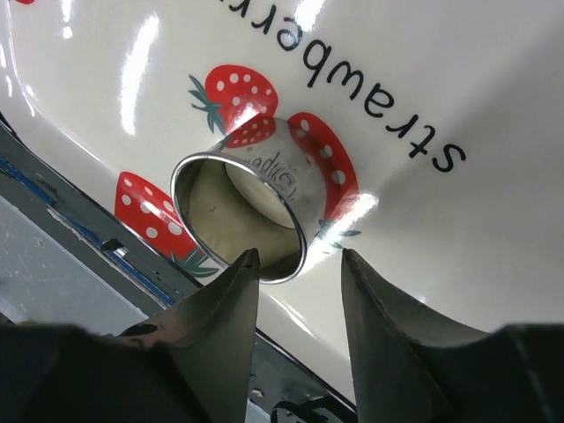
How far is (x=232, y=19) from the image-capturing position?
5.39 inches

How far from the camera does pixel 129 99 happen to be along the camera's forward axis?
190 millimetres

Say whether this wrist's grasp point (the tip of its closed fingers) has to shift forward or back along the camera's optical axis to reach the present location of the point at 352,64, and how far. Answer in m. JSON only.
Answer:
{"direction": "back", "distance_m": 0.025}

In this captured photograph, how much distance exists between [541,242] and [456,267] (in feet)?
0.11

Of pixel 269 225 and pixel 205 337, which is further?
pixel 269 225

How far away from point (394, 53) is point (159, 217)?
0.17m

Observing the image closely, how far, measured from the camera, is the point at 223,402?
80 millimetres

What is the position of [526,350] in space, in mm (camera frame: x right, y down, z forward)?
(21, 12, 32)

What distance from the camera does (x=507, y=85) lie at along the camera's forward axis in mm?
104

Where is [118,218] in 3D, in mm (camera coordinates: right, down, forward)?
(-108, 4, 259)

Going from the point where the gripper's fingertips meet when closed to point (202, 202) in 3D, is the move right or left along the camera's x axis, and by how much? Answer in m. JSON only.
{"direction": "left", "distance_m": 0.042}

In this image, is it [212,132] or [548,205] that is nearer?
[548,205]

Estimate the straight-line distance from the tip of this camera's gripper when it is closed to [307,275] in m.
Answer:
0.06

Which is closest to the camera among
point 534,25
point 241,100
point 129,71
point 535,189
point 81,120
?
point 534,25

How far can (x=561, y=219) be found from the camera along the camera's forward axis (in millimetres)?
118

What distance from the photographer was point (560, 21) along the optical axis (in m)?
0.09

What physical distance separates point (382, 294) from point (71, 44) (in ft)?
0.61

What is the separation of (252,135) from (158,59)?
0.06m

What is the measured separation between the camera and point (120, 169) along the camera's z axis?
0.23m

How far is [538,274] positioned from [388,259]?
0.187ft

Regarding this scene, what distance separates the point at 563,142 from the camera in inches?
4.14

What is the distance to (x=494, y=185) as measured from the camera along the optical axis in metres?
0.12

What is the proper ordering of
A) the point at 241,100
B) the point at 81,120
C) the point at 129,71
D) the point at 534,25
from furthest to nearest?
the point at 81,120 > the point at 129,71 > the point at 241,100 > the point at 534,25

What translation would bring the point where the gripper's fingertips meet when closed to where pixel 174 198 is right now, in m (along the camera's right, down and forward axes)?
(-0.050, -0.023, 0.005)

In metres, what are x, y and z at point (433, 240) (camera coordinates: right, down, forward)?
(0.060, 0.011, 0.148)

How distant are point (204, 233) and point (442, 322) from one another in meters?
0.12

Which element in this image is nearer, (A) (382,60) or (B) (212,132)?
(A) (382,60)
